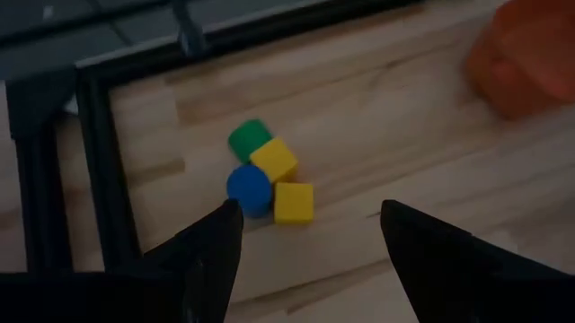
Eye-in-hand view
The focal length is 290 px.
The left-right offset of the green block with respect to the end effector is 43 mm to the left.
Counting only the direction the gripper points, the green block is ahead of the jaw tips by 134 mm.
